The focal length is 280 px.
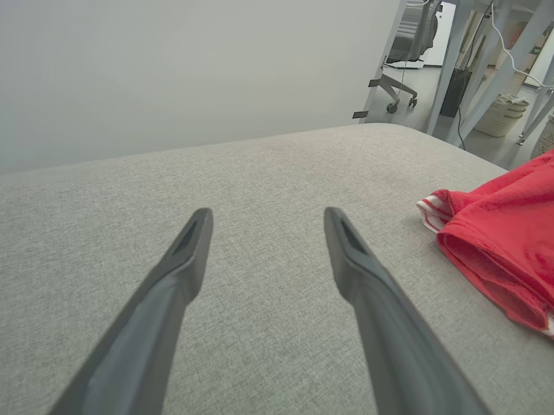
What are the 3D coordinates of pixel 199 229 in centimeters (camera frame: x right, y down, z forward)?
(-2.5, 0.7, 9.1)

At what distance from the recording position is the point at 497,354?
0.20 metres

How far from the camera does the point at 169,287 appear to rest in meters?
0.07

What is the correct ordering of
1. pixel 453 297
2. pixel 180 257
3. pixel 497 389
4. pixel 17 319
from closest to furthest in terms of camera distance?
pixel 180 257 < pixel 17 319 < pixel 497 389 < pixel 453 297

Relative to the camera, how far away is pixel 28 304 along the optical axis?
0.15 metres

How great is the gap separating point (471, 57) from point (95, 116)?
121.4cm

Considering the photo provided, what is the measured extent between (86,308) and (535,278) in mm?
319

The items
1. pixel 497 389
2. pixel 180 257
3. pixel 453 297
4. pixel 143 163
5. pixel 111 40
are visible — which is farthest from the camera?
pixel 111 40

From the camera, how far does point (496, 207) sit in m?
0.26

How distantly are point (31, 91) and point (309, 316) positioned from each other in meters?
0.52

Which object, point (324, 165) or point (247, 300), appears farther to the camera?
point (324, 165)

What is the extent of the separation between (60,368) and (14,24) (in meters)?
0.47

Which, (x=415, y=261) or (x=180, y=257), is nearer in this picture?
(x=180, y=257)

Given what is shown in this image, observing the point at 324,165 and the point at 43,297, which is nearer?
the point at 43,297

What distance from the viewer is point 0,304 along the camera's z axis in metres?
0.15

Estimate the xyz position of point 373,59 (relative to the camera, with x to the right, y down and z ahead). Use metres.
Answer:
(0.256, -0.397, 0.753)

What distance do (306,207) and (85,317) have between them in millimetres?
196

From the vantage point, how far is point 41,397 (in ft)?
0.39

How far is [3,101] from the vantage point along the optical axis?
0.38 m

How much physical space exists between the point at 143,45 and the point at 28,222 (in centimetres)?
37.7

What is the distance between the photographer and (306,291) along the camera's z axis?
0.20m

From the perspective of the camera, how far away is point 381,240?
256mm

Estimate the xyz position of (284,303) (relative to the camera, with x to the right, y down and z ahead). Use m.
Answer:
(0.004, 0.063, 0.187)
